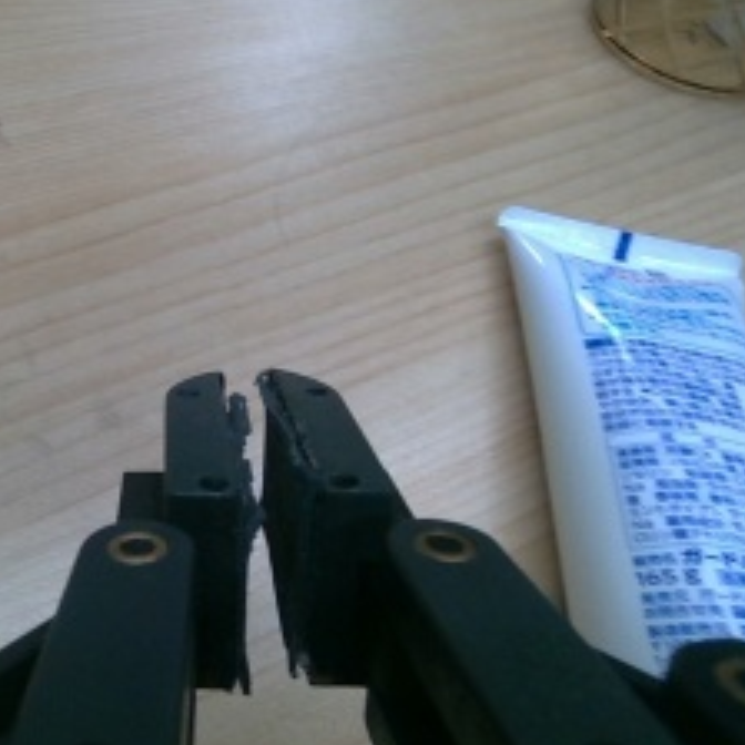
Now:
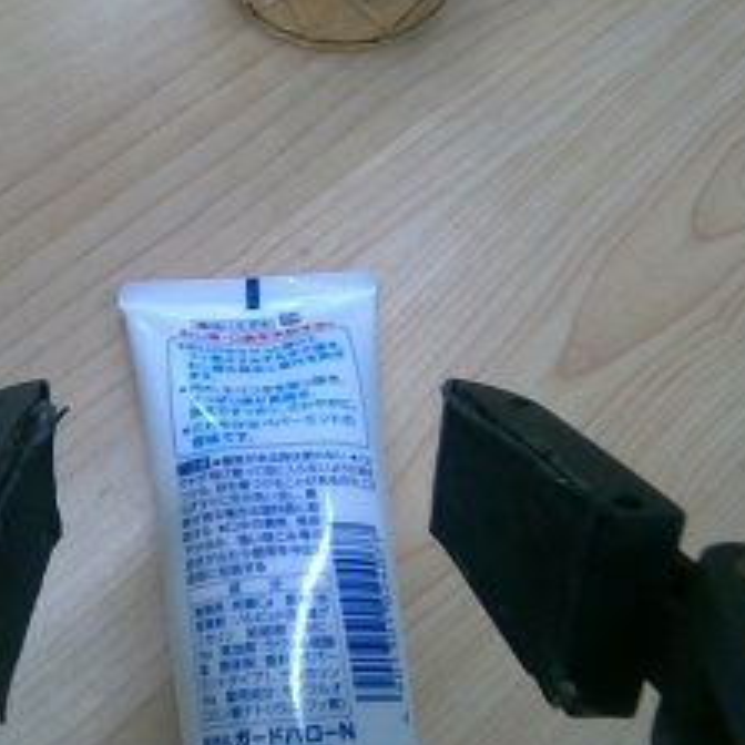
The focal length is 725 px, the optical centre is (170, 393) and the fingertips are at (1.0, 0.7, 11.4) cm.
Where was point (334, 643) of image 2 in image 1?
out of view
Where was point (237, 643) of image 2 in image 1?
[676, 479]
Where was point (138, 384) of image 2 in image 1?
[517, 287]
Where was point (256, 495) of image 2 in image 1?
[677, 374]
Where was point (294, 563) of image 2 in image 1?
[724, 432]
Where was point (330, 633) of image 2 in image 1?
out of view
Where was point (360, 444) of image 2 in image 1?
out of view
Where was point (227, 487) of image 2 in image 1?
[646, 361]
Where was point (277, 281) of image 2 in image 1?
[650, 240]
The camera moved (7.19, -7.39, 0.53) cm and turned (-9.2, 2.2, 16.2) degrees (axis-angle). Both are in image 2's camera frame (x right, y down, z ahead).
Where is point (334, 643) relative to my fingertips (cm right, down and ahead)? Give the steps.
Same point in image 1: out of view, so can't triangulate
Depth ≈ 12.4 cm
Right of the camera = (x − centre x) × depth / focal length = (334 − 170) × 12.4 / 725 = 2.8 cm
Down from the camera = (y − centre y) × depth / focal length = (643 − 393) × 12.4 / 725 = 4.3 cm
From the fingertips = (right, down, depth) − fingertips = (2.8, 4.3, 12.4) − (1.0, 0.7, 11.4) = (1.8, 3.6, 1.0) cm
Would closing now pinch that exact spot? no
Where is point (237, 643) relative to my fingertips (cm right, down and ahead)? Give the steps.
Same point in image 1: (676, 479)
Lens distortion: small
Corrected for the turn = (676, 479) rotated by (9.2, -2.2, -16.2) degrees = (628, 225)
Disparity in y = 225 − 643 = -418 px
Pixels from centre = 225 − 393 = -168 px
Depth = (focal length × move down − pixels from centre × move ahead) / disparity = (725 × (-7.39) − (-168) × 0.53) / (-418) = (-5357.75 − (-89.04)) / (-418) = -5268.71 / (-418) = 12.6 cm
Right of the camera = (x − centre x) × depth / focal length = (237 − 170) × 12.6 / 725 = 1.2 cm
Down from the camera = (y − centre y) × depth / focal length = (643 − 393) × 12.6 / 725 = 4.3 cm
From the fingertips = (right, down, depth) − fingertips = (1.2, 4.3, 12.6) − (1.0, 0.7, 11.4) = (0.2, 3.6, 1.2) cm
Would closing now pinch that exact spot? no
